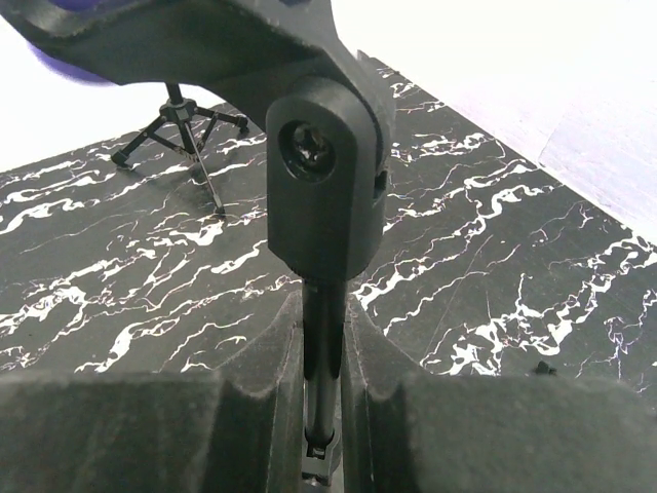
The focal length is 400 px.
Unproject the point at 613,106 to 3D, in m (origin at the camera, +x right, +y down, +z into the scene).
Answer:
(0.307, -0.156, 0.430)

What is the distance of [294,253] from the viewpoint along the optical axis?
87mm

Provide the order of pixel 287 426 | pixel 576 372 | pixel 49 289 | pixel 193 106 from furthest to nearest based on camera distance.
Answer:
pixel 193 106, pixel 49 289, pixel 576 372, pixel 287 426

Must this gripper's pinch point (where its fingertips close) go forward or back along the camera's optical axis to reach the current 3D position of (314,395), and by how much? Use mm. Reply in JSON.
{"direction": "back", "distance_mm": 22}

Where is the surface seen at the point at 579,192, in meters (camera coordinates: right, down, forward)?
(0.313, -0.072, 0.498)

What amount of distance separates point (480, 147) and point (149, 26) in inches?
21.81

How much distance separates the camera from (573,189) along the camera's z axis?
50.3cm

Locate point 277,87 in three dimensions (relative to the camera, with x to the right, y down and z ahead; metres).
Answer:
(-0.009, -0.030, 0.074)

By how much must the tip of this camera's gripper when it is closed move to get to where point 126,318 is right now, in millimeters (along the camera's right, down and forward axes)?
(-189, 44, 227)

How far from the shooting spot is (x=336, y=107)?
0.226 feet

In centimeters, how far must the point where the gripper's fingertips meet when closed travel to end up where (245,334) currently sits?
23.8

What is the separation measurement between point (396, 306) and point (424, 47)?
0.440m

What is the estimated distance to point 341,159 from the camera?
0.072 meters

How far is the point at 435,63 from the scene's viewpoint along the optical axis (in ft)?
2.000

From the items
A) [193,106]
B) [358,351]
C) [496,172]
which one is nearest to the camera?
[358,351]

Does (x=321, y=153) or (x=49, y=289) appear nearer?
(x=321, y=153)

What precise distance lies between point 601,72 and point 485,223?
19.9 centimetres

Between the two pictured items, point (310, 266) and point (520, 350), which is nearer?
point (310, 266)

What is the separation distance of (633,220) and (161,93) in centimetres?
64.8

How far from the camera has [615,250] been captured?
17.29 inches

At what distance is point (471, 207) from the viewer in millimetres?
476

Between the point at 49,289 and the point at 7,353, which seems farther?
the point at 49,289

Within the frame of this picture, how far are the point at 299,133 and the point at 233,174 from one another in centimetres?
45.6

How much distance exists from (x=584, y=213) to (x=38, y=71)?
0.693 m

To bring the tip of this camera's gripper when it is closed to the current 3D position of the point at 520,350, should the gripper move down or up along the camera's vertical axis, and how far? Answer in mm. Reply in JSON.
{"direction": "down", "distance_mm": 71}

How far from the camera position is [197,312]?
38.1 centimetres

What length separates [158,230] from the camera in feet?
1.460
